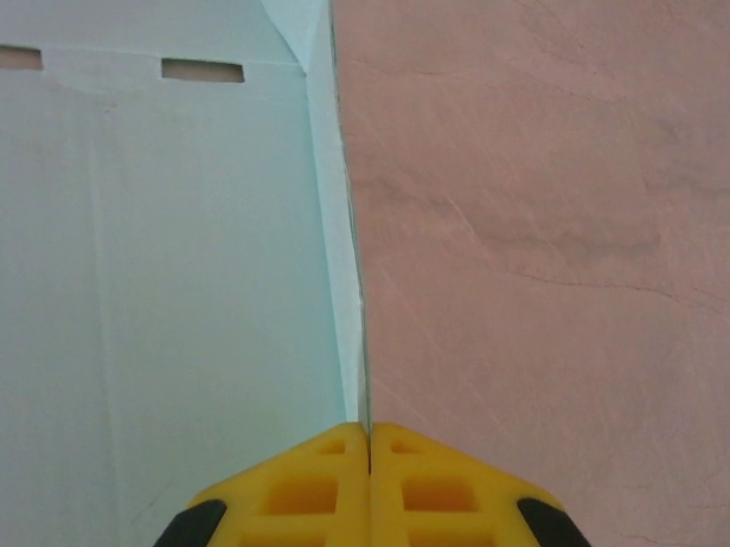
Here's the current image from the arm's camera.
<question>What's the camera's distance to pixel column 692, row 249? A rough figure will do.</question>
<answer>20 cm</answer>
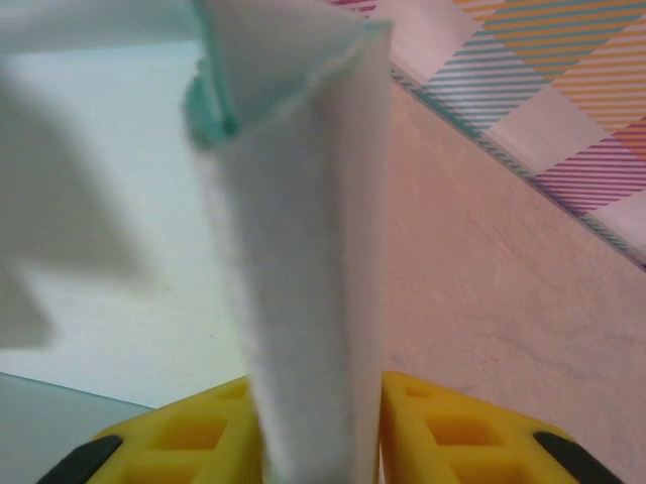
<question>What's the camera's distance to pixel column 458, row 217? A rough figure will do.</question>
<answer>38 cm</answer>
